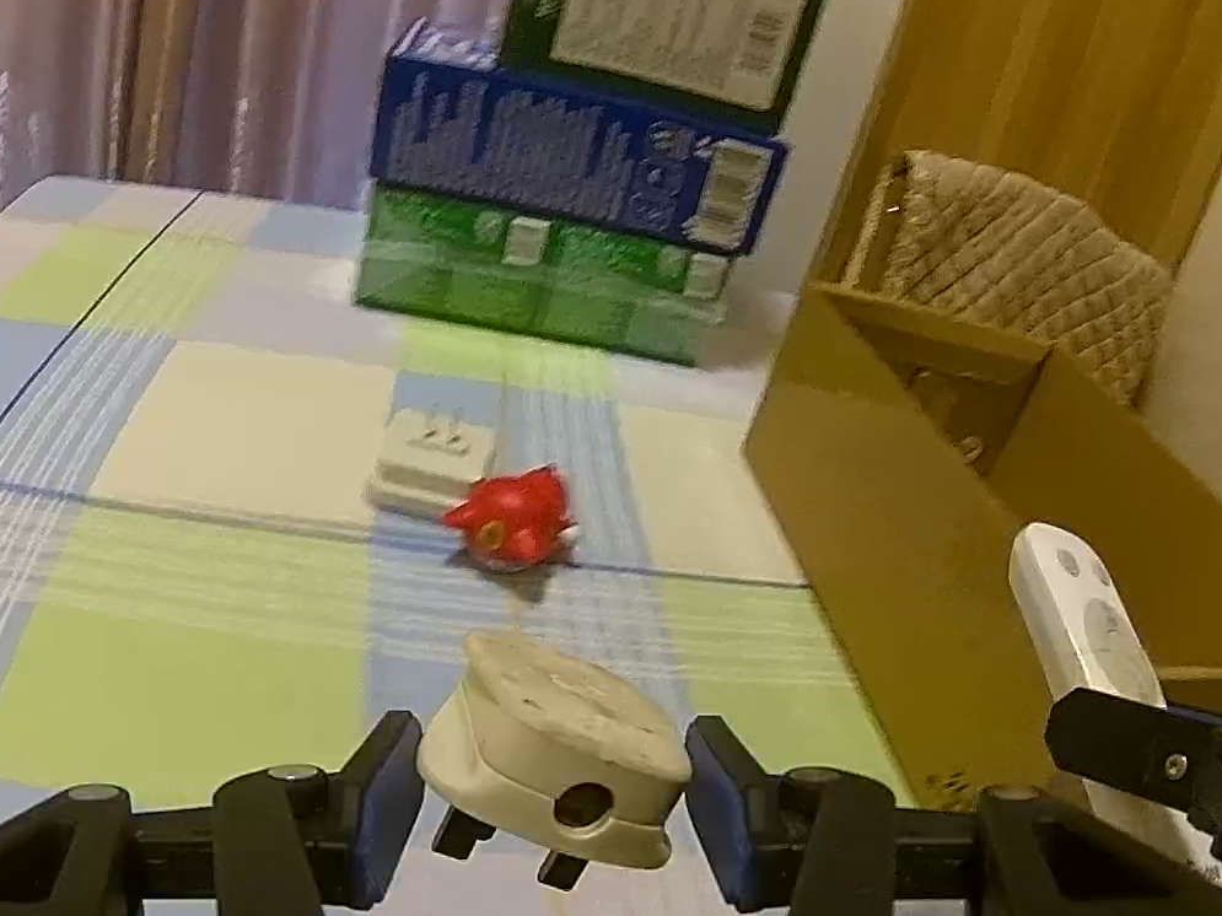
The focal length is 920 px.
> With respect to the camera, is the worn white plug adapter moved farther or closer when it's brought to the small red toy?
farther
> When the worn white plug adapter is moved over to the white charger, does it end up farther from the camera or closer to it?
farther
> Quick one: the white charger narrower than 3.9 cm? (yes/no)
no
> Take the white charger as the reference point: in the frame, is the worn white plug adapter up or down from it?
down
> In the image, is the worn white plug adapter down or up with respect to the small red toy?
down
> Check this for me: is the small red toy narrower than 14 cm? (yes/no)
yes
